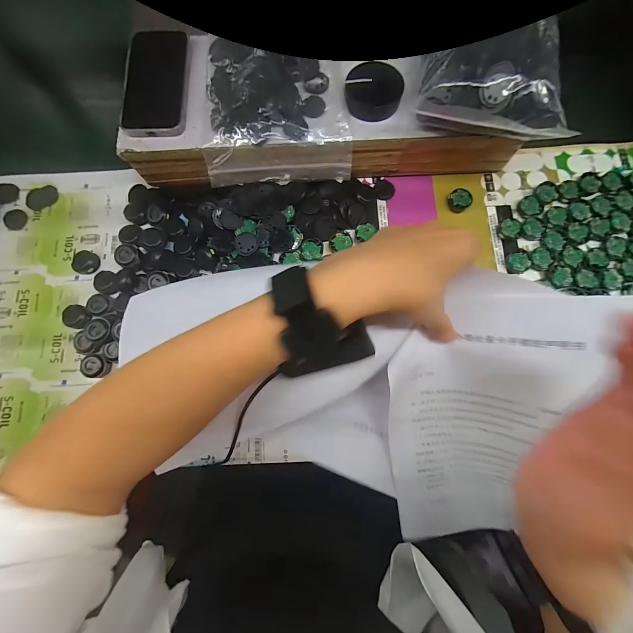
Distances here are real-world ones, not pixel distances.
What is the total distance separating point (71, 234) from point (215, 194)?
20.9cm

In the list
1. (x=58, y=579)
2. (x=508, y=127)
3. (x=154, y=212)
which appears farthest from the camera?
(x=154, y=212)

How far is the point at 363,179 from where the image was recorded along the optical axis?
389 mm

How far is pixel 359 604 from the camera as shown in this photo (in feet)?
0.988

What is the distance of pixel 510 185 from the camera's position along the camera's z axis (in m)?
0.385

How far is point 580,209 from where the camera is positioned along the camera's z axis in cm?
36.5

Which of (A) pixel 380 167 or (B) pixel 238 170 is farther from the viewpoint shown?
(A) pixel 380 167

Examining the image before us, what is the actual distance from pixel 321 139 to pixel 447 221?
0.197 meters

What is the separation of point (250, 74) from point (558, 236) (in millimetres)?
434

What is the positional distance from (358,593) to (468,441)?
0.687 ft

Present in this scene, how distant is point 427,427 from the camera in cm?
29.1

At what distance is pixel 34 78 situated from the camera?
0.598 metres

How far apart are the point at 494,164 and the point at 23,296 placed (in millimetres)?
645

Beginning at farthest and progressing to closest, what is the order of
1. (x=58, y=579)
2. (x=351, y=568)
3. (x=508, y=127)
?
(x=351, y=568) → (x=508, y=127) → (x=58, y=579)

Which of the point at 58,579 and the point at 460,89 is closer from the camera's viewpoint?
the point at 58,579

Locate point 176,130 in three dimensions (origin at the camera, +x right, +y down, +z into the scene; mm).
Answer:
(-167, -222, 331)

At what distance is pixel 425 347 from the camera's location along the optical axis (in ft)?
0.826

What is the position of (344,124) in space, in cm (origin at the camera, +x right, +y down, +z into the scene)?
(3.3, -22.9, 33.1)

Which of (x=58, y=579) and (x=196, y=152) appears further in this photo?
(x=196, y=152)

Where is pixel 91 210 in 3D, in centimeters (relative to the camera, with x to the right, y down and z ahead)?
(-31.2, -14.8, 38.5)

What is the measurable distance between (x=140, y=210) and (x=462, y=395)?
45.4 cm

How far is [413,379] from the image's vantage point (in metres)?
0.271

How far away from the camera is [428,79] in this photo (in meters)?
0.301
